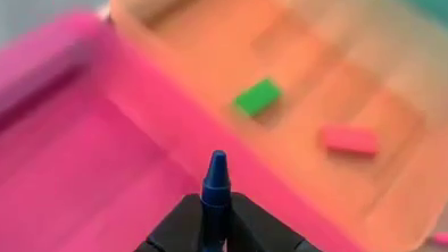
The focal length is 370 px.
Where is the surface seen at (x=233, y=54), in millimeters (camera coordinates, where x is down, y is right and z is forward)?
(-62, 7, 331)

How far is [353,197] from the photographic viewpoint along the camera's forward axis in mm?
293

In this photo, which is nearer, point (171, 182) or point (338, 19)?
point (171, 182)

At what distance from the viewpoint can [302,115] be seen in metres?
0.318

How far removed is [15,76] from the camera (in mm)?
231

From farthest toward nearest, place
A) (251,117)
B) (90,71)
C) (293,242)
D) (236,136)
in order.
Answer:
(251,117) → (90,71) → (236,136) → (293,242)

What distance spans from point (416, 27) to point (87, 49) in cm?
28.7

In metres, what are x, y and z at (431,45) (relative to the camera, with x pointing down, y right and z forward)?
(-0.066, 0.172, 0.332)

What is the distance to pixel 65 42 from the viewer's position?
24.7cm

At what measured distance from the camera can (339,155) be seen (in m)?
0.308

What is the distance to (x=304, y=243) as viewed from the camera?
76 millimetres

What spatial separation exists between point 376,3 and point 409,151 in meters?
0.148

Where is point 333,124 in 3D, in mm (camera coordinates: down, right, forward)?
(-1, 91, 322)

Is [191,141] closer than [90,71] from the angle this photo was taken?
Yes

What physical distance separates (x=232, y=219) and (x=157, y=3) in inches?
10.29

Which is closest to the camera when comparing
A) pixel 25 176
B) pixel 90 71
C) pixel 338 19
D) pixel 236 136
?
pixel 236 136

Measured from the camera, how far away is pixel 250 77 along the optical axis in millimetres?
324

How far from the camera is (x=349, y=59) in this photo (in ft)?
1.186

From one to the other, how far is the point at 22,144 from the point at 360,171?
26.0 centimetres

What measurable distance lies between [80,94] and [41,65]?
0.135ft

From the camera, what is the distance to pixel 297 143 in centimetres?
30.4

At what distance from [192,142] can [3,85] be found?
13.0 cm

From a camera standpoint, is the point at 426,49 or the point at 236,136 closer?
the point at 236,136
